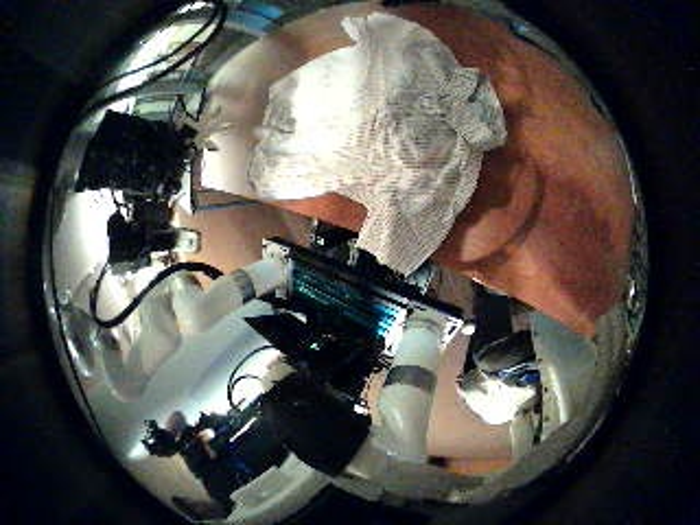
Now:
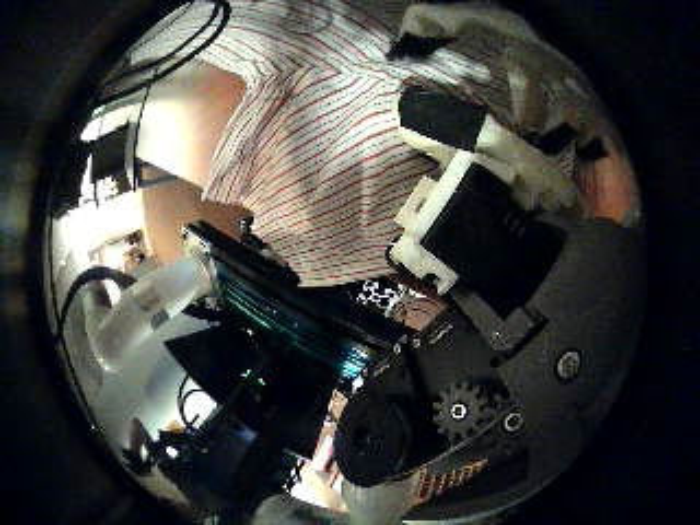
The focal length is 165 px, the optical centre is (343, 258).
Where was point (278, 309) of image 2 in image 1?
[337, 287]
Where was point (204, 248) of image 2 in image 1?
[284, 252]
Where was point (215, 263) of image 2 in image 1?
[292, 262]
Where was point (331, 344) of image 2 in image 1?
[371, 309]
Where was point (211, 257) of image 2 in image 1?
[289, 257]
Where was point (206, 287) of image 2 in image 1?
[282, 280]
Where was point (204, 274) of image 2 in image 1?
[282, 270]
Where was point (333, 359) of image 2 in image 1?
[370, 322]
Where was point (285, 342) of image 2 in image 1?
[338, 315]
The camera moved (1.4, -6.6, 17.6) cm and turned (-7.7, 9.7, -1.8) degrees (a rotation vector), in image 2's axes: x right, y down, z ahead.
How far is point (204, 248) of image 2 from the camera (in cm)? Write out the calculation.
In image 1: (284, 252)
Lens distortion: too large to triangulate
Depth by eye ≈ 25.2 cm
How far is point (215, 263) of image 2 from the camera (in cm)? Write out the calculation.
In image 1: (292, 262)
Lens distortion: too large to triangulate
Depth by eye ≈ 26.1 cm
